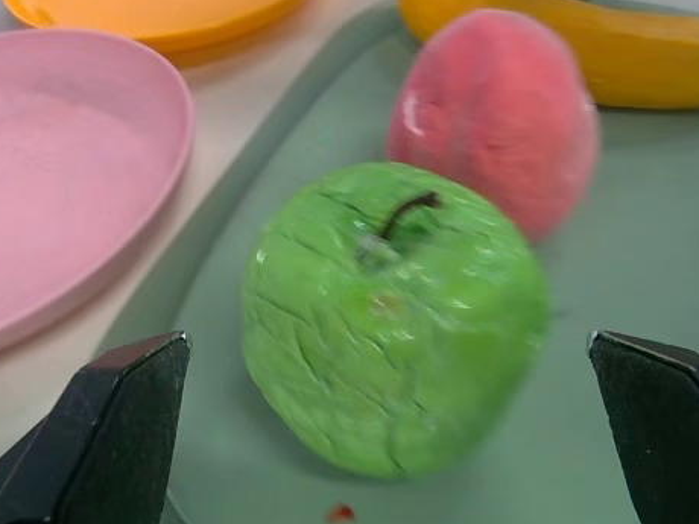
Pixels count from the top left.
true width of the apple at (394, 296) (millimetres) ... 66
